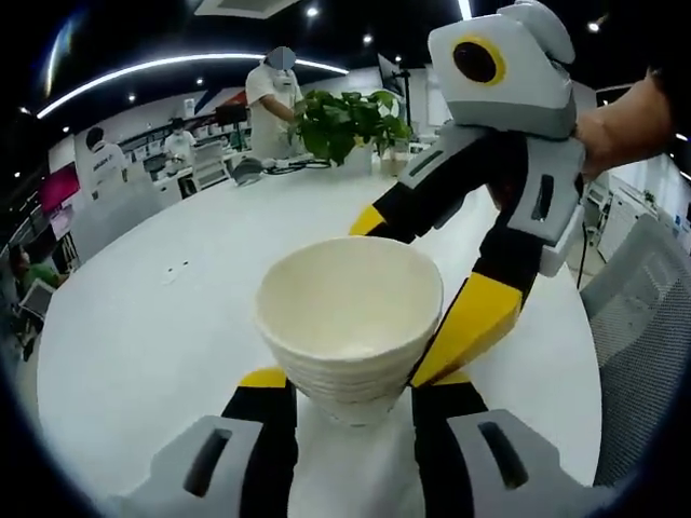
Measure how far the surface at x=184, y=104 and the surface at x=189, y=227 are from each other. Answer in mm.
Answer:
5132 millimeters.
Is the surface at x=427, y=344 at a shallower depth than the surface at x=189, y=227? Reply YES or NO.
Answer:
YES.
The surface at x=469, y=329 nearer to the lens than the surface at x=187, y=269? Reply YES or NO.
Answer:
YES.
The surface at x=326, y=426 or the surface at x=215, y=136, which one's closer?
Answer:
The surface at x=326, y=426.
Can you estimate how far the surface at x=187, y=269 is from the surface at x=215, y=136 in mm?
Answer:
5312 millimeters.
